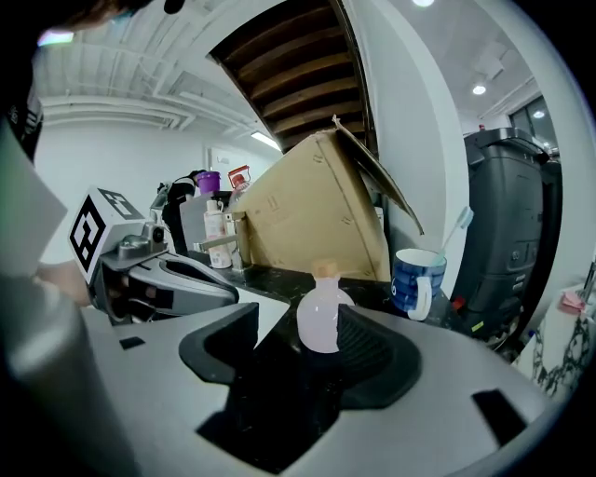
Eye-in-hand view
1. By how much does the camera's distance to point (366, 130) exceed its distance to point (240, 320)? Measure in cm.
Roughly 135.4 cm.
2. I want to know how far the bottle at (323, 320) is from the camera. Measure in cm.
Roughly 14.6 cm.
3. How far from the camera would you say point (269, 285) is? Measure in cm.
Roughly 31.3 cm.
